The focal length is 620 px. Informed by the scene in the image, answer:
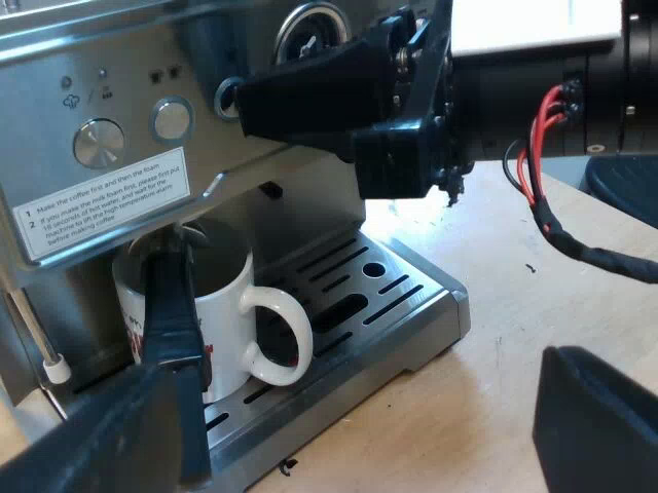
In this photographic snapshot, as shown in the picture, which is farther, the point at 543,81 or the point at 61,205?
the point at 61,205

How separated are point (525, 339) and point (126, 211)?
391mm

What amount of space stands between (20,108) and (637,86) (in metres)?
0.193

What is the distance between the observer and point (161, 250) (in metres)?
0.298

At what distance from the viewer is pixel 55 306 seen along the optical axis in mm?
376

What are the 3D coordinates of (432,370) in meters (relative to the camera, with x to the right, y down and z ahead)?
(0.077, 0.088, 0.509)

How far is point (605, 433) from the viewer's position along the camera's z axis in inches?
3.70

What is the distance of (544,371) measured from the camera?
11.6cm

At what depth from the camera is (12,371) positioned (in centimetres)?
39.3

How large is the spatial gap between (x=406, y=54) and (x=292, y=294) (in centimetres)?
29.4

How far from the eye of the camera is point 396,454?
44.8 centimetres

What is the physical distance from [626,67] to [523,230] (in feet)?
1.598

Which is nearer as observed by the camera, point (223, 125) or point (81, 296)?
point (223, 125)

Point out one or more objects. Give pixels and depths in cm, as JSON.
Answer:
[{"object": "espresso machine", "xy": [123, 62], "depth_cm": 21.9}, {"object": "white instruction label", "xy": [108, 199], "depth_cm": 24.3}, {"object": "white mug", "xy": [221, 308], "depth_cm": 35.5}, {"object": "steam wand", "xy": [41, 344], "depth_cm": 36.4}, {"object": "knob", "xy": [100, 142], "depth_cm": 22.8}]

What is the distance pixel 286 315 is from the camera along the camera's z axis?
0.363m

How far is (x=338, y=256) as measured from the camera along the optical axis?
1.719 ft

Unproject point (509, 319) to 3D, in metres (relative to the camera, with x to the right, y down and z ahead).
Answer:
(0.153, 0.051, 0.558)

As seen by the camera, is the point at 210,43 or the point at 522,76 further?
the point at 210,43
